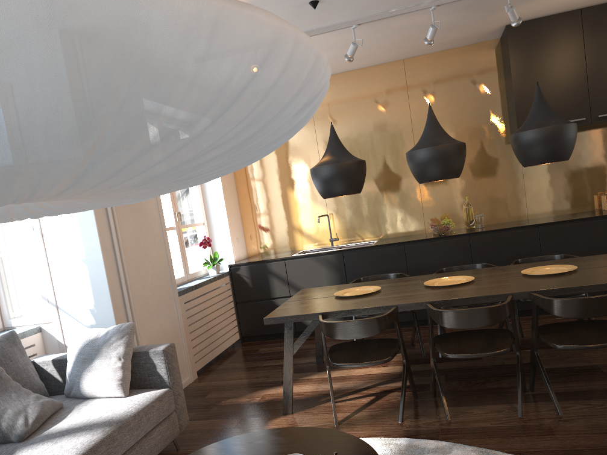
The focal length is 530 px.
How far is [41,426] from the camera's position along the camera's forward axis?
2.74 meters

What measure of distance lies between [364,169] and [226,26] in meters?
3.21

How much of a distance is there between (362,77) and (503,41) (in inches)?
57.8

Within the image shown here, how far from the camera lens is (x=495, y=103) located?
5.72m

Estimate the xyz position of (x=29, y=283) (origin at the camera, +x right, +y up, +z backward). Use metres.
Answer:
(-10.84, -2.22, -21.01)

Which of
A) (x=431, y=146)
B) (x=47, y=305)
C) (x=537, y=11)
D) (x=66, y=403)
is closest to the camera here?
(x=66, y=403)

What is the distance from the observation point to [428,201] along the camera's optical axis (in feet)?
19.5

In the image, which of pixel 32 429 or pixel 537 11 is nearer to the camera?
pixel 32 429

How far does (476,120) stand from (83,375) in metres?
4.59

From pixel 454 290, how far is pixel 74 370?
245cm

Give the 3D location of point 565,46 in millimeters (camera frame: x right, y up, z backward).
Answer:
(2435, 1676, -5100)

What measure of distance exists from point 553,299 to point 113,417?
247 cm

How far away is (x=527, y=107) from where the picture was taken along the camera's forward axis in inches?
205

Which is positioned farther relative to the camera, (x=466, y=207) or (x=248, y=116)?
(x=466, y=207)

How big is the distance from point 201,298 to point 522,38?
3918mm

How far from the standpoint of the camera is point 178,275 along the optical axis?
82.3 feet

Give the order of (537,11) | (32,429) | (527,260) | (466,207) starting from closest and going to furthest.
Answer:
1. (32,429)
2. (527,260)
3. (537,11)
4. (466,207)

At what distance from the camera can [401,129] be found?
5.96m

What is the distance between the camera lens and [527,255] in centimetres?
508

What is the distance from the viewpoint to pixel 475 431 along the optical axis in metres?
2.88

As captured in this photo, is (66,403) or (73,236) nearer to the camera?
(66,403)

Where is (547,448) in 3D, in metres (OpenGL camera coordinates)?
(1.22, -1.10, -2.58)

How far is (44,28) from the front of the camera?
56cm
